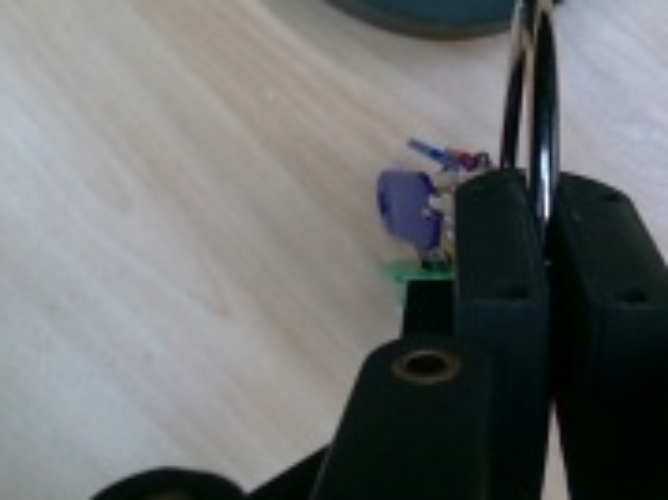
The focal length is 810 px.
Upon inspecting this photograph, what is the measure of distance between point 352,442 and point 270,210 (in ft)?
0.745

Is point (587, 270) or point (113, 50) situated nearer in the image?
point (587, 270)

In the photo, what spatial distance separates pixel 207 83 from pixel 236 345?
3.56 inches

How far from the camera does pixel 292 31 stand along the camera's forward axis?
28.5 centimetres

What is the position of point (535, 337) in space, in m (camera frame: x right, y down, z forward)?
(0.020, 0.009, 0.079)

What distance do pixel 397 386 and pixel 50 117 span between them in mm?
242

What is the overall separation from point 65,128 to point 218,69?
2.11 inches

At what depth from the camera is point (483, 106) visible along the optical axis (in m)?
0.288

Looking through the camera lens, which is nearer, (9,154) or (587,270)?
(587,270)

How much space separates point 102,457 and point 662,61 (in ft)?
0.801

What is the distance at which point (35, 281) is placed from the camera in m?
0.289

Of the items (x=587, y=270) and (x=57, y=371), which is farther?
(x=57, y=371)

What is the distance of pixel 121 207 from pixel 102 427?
0.075 meters

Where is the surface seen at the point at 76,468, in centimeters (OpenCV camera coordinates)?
(-8.4, 7.3, 29.4)

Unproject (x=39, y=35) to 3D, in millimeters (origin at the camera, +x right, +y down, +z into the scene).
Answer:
(-95, -71, 283)

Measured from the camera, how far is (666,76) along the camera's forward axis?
0.946ft

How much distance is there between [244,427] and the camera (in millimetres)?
294

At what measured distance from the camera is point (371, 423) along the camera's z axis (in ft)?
0.219

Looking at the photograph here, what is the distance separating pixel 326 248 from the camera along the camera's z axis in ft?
0.952

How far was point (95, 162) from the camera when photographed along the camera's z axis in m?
0.287

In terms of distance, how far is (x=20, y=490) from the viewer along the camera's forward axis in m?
0.294
